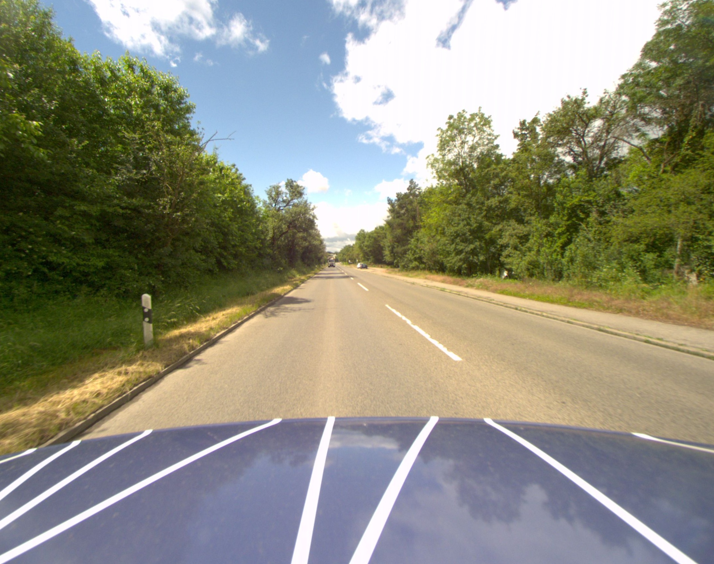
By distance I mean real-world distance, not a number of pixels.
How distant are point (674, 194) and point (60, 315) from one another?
66.9 ft

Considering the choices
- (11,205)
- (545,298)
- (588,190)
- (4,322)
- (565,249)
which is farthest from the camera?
(565,249)

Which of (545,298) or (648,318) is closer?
(648,318)

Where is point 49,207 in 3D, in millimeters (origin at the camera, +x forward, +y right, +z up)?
(7008, -7813, 1871)

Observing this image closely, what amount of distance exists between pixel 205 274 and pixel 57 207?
8750mm

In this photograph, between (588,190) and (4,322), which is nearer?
(4,322)

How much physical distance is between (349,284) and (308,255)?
4155 centimetres

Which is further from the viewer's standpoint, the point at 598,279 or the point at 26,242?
the point at 598,279

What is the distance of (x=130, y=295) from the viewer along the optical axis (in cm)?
849

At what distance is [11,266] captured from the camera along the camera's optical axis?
20.5 feet

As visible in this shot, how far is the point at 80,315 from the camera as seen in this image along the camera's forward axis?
662 cm

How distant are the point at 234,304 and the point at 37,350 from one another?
745 cm

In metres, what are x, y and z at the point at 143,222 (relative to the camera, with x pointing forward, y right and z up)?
(9.14, -6.86, 1.91)

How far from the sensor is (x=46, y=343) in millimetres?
5626

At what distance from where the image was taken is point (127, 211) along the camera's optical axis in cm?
823

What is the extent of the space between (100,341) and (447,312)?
30.6 ft

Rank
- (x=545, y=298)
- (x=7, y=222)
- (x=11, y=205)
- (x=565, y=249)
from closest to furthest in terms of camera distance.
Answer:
(x=7, y=222), (x=11, y=205), (x=545, y=298), (x=565, y=249)

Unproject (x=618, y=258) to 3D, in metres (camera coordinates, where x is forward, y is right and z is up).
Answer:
(13.42, 10.61, 1.00)

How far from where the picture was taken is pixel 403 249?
37889 mm

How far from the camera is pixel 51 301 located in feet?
23.1

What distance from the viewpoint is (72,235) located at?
720 cm

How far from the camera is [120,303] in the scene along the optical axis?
8.63m

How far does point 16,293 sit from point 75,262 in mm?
1492
